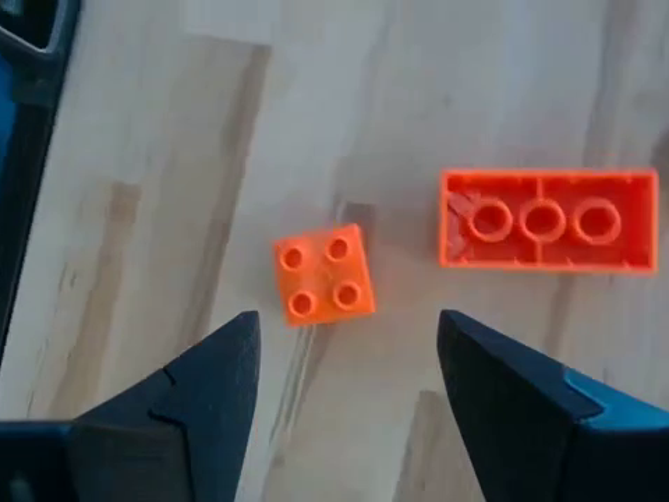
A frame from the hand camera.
> Which direction, right or left, must x grow across the image so that the longer orange-red block seen at (549,221) gets a smaller x than the small square orange block seen at (325,274)?
Left.
> If I put my fingers on the left side of the small square orange block seen at (325,274), from the camera's view, are they between the small square orange block seen at (325,274) and the longer orange-red block seen at (549,221)?
No.
